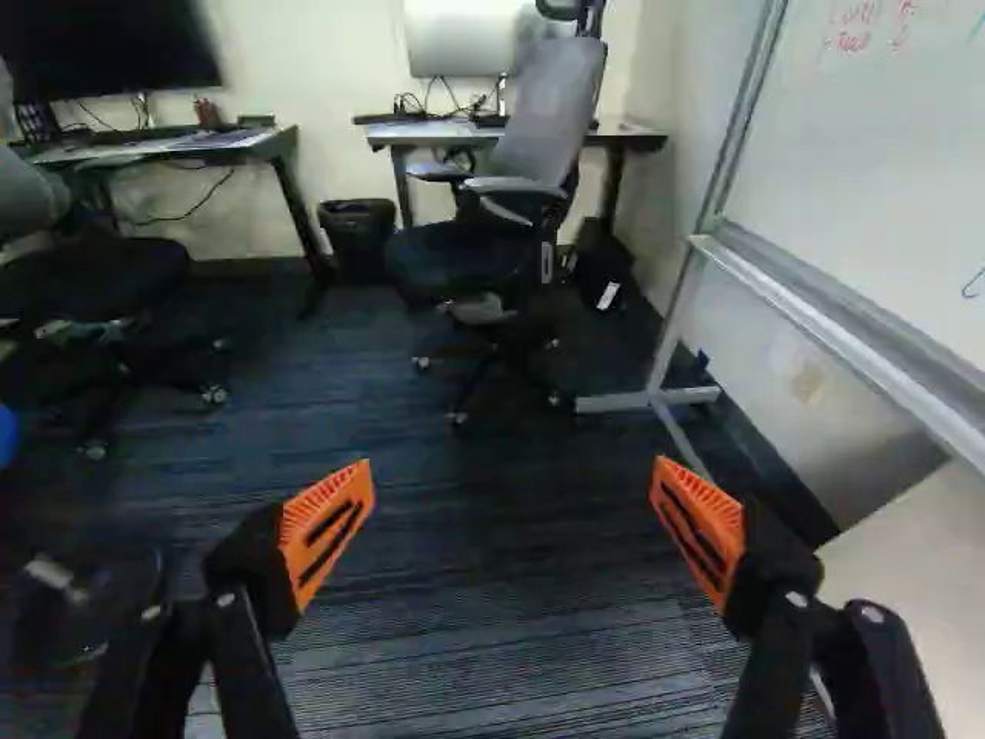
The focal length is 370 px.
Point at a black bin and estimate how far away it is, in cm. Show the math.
Position in the image: (356, 234)
Edges: (357, 199), (357, 284)
Size in pixels = 284 - 199 = 85 px
Real size: about 43.8 cm
Depth = focal length * real size / size in pixels = 370 * 43.8 / 85 = 190.7 cm
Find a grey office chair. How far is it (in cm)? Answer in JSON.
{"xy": [553, 123], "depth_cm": 95.4}
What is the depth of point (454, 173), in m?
1.20
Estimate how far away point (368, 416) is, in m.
1.32
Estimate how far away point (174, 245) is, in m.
1.21
